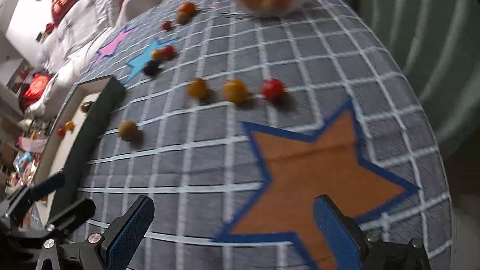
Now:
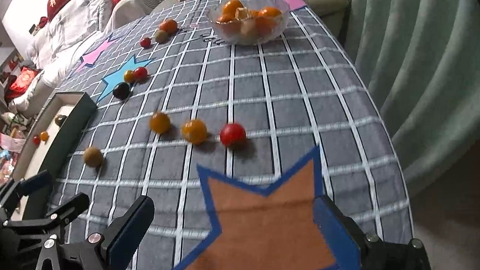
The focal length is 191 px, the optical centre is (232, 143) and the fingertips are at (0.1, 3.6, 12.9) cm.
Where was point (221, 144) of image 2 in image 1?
[261, 100]
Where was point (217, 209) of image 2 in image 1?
[266, 160]
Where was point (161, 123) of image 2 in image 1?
[200, 87]
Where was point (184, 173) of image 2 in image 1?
[229, 130]
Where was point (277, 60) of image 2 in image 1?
[301, 28]
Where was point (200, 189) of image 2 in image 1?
[247, 142]
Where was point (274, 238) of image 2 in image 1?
[324, 181]
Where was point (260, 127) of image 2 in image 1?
[296, 84]
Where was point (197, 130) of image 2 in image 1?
[239, 88]
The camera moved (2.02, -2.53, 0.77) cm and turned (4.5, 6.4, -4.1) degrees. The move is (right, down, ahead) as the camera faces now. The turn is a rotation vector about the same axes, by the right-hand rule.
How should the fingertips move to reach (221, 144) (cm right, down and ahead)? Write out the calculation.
Same point in image 1: (261, 100)
Lens distortion: small
Corrected for the turn = (261, 100) rotated by (-4.5, -6.4, 4.1) degrees = (242, 117)
Shift in y = 117 − 144 = -27 px
Pixels from centre = 117 − 143 = -26 px
Depth = (focal length × move down − pixels from centre × move ahead) ÷ shift = (191 × (-2.53) − (-26) × 0.77) ÷ (-27) = (-483.23 − (-20.02)) ÷ (-27) = -463.21 ÷ (-27) = 17.2 cm
Right of the camera = (x − centre x) × depth ÷ focal length = (221 − 232) × 17.2 ÷ 191 = -1.0 cm
Down from the camera = (y − centre y) × depth ÷ focal length = (144 − 143) × 17.2 ÷ 191 = 0.1 cm
Offset = (right, down, depth) − fingertips = (-1.0, 0.1, 17.2) − (0.1, 3.6, 12.9) = (-1.1, -3.5, 4.3) cm
Between the fingers? no
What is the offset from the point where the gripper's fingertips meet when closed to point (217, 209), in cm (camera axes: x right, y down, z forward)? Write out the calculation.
Same point in image 1: (266, 160)
Lens distortion: too large to triangulate
Depth by eye ≈ 14.1 cm
Right of the camera ≈ -1.2 cm
Down from the camera ≈ 5.1 cm
Offset = (right, down, depth) − fingertips = (-1.2, 5.1, 14.1) − (0.1, 3.6, 12.9) = (-1.3, 1.5, 1.2) cm
Between the fingers? maybe
